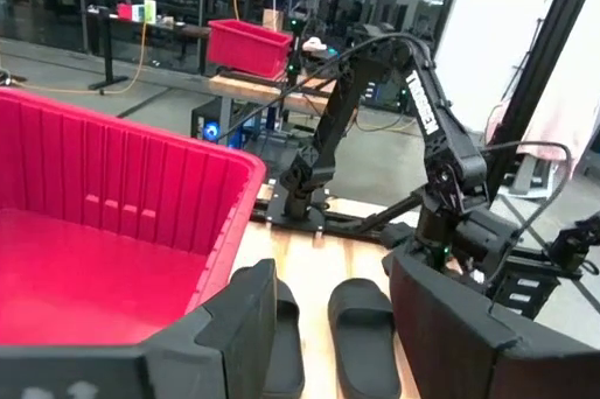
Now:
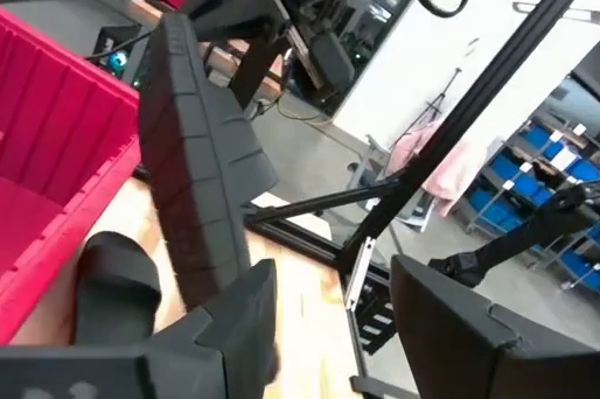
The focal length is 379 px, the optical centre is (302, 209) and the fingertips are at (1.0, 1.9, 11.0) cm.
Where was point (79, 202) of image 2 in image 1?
[223, 240]
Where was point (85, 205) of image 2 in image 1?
[228, 240]
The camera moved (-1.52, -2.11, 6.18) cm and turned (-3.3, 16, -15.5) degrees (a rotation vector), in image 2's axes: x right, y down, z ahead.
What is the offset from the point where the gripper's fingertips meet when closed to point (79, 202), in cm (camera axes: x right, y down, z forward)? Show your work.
Same point in image 1: (223, 240)
Lens distortion: small
Corrected for the turn = (223, 240) rotated by (3.3, -16, 15.5) degrees = (101, 180)
Parallax in x = 101 - 79 = 22 px
Pixels from centre = 101 - 302 = -201 px
Depth = (focal length · move right - pixels from centre · move ahead) / parallax = (379 · (-1.52) - (-201) · 6.18) / 22 = (-576.08 - (-1242.18)) / 22 = 666.1 / 22 = 30.3 cm
Right of the camera = (x - centre x) · depth / focal length = (79 - 302) · 30.3 / 379 = -17.8 cm
Down from the camera = (y - centre y) · depth / focal length = (202 - 209) · 30.3 / 379 = -0.6 cm
Offset = (right, down, depth) - fingertips = (-17.8, -0.6, 30.3) - (1.0, 1.9, 11.0) = (-18.8, -2.5, 19.3) cm
Between the fingers? no
